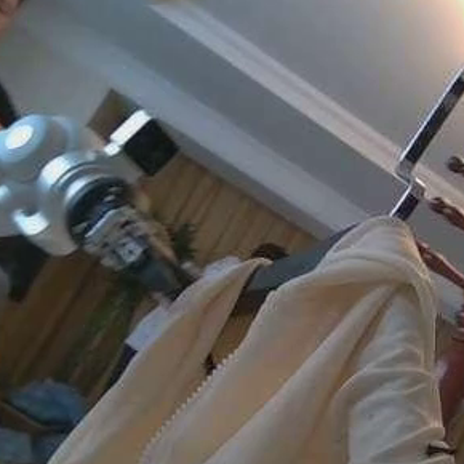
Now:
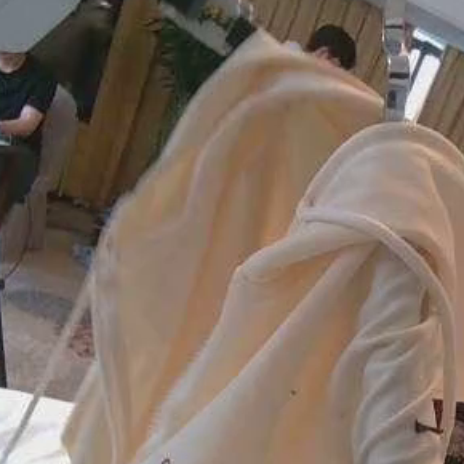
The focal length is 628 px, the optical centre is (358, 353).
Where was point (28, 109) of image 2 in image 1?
out of view
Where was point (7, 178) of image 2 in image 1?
out of view
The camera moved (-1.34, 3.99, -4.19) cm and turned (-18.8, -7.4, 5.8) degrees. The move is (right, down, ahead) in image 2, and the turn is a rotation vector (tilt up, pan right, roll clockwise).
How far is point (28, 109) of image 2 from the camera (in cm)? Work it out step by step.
Match in image 1: out of view, so can't triangulate
Depth ~ 269.3 cm
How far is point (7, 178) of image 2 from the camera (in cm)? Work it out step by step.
Match in image 1: out of view, so can't triangulate
Depth ~ 280.1 cm
